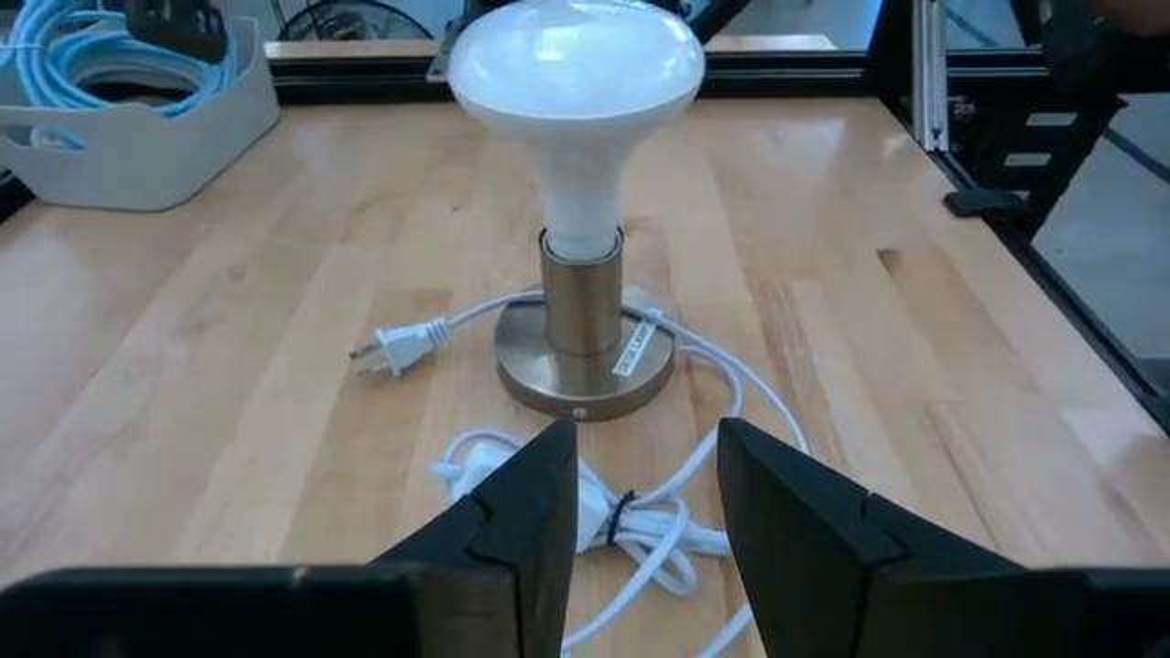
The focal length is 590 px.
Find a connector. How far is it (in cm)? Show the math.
Pixel: (404, 344)
Edge pixels: (352, 359), (445, 342)
Span in pixels = √((445 - 352)² + (359 - 342)²) = 95 px
Actual span ≈ 5.0 cm
Distance from the camera = focal length · actual span / span in pixels = 590 · 5.0 / 95 = 31.1 cm
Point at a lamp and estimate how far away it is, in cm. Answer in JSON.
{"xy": [574, 72], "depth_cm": 20.0}
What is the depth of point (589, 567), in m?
0.246
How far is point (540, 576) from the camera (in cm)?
6.9
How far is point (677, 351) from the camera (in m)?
0.328
